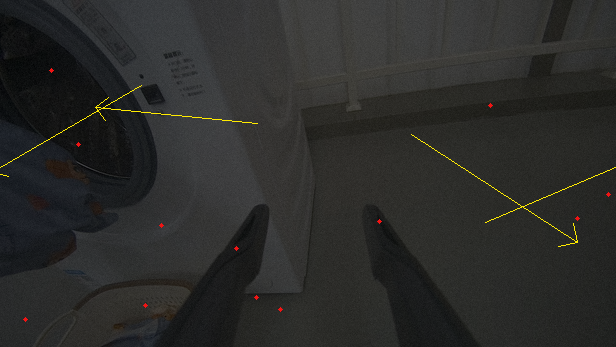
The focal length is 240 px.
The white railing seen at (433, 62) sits 0.928 m from the camera.
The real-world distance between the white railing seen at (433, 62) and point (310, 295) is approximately 0.949 m.
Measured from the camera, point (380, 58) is 0.972 m away.
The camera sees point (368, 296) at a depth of 0.483 m.
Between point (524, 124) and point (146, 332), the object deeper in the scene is point (524, 124).
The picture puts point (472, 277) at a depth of 0.470 m.
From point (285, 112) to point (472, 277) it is 0.505 m.
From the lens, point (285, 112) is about 0.492 m away.
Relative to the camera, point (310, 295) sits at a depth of 0.507 m.
